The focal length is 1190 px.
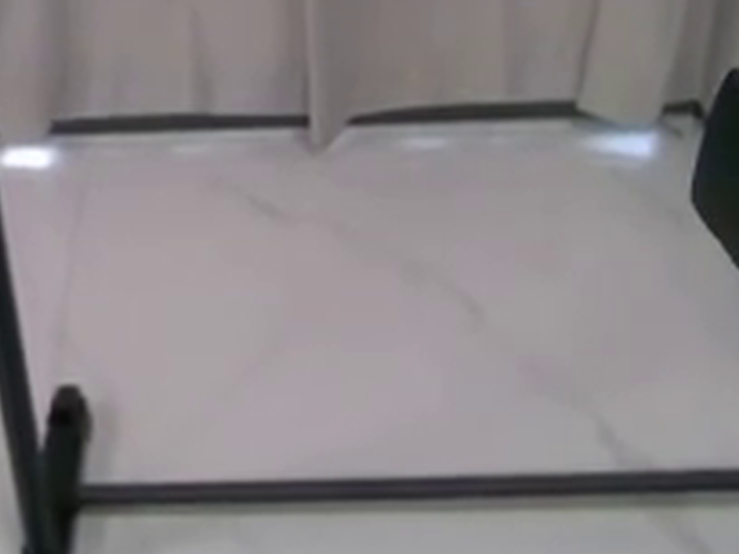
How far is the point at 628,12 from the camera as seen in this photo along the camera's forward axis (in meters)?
1.550

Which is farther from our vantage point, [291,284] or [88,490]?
[291,284]

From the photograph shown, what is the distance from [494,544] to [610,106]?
0.746 metres

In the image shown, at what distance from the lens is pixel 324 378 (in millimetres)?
1199

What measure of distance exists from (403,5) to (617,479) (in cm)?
71.8

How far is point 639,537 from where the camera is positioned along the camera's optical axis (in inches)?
41.72

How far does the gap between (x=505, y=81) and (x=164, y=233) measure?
0.530 m

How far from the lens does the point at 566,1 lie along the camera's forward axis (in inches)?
62.07

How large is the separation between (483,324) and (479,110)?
1.456 ft

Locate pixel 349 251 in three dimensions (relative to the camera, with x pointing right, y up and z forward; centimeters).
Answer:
(-2.6, 3.1, 137.4)

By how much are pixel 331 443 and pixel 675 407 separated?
32.9 centimetres

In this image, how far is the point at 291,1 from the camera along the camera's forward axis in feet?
4.951

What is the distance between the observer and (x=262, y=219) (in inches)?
55.79

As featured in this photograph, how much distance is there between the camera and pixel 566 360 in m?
1.245

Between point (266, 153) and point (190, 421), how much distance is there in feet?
1.637

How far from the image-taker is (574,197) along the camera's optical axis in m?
1.492

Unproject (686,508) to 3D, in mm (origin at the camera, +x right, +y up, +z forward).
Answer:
(262, -193, 1090)

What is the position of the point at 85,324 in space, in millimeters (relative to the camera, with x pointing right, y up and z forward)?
(-304, -51, 1241)

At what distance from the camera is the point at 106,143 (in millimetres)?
1535
